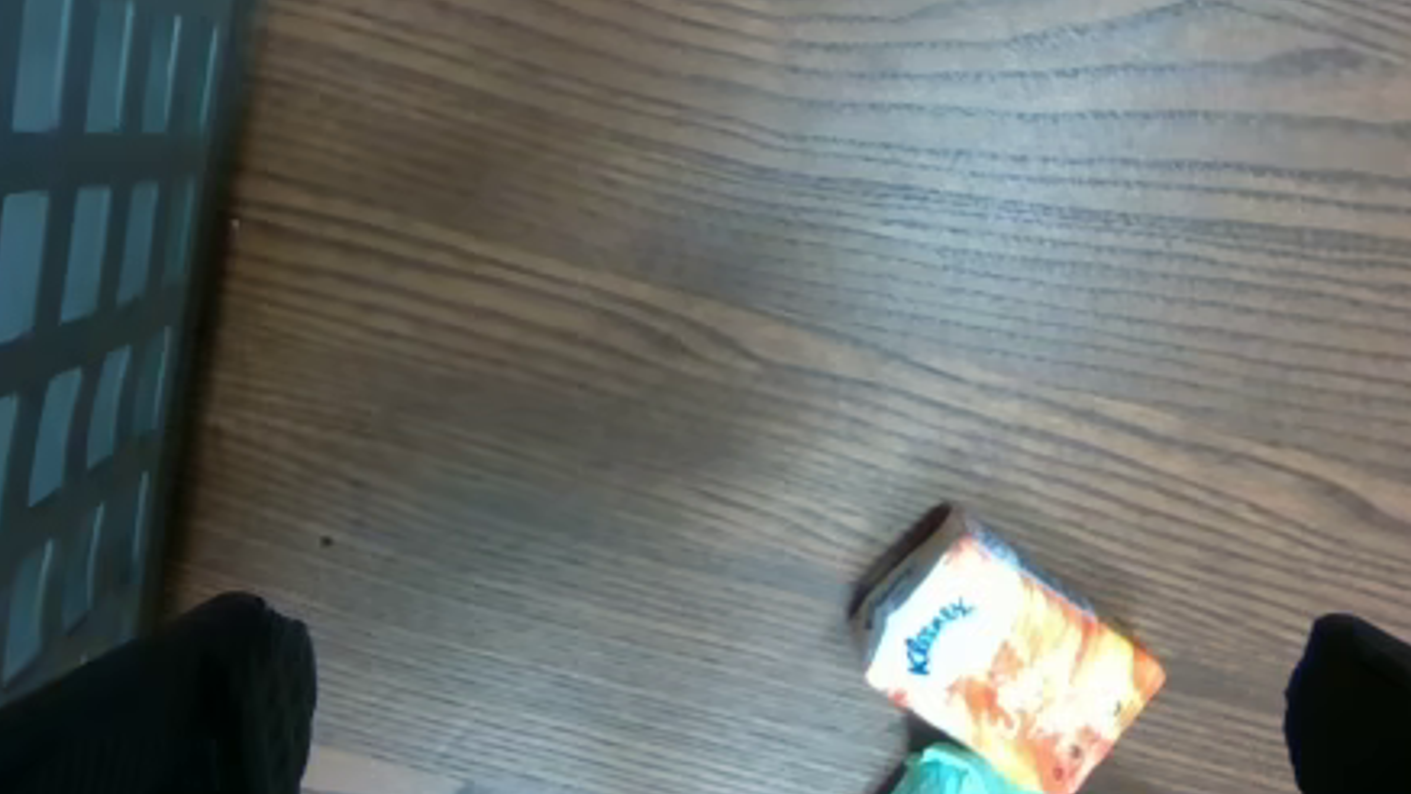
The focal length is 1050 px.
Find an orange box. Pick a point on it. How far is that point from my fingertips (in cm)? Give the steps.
Where the fingertips would meet: at (780, 662), depth ≈ 9.5 cm
Orange box: at (996, 656), depth ≈ 29.4 cm
Ahead = object depth - fingertip depth = 29.4 - 9.5 = 19.9 cm
Right of the fingertips ≈ 5.8 cm
Down from the fingertips ≈ 6.9 cm
Straight-line distance = sqrt(ahead^2 + right^2 + down^2) = sqrt(19.9^2 + 5.8^2 + 6.9^2) = 21.8 cm
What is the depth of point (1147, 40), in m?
0.303
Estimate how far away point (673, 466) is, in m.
0.310
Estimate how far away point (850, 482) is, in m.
0.313
